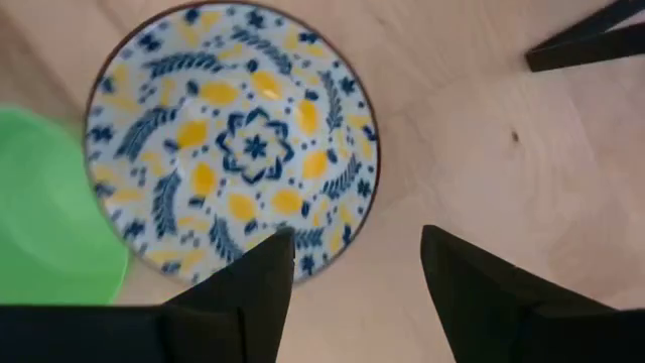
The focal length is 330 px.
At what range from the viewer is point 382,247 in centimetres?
20.1

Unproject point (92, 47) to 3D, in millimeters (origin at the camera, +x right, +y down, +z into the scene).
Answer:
(-123, -73, 174)

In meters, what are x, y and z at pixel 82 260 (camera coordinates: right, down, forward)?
(-0.146, 0.048, 0.198)

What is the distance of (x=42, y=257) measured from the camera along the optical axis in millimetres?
205

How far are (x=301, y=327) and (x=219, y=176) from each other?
0.372 ft

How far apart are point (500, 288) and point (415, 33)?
0.146 m

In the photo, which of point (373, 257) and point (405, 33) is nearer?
point (405, 33)

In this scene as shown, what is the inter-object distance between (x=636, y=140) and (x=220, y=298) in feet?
0.764

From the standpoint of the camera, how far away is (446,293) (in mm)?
86

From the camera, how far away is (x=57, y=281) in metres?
0.206

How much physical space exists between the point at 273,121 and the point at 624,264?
0.755ft

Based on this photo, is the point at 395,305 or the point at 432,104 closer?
the point at 432,104

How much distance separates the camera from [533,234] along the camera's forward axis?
0.641 ft

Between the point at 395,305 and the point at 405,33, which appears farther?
the point at 395,305

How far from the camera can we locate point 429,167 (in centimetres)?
18.7

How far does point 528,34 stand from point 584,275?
150 millimetres

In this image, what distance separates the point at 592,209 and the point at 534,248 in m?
0.039

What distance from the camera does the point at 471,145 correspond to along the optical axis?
183mm

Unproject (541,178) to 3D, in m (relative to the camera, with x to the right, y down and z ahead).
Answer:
(0.129, -0.002, 0.187)

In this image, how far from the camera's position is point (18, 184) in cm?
19.1

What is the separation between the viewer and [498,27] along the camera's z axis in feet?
0.550
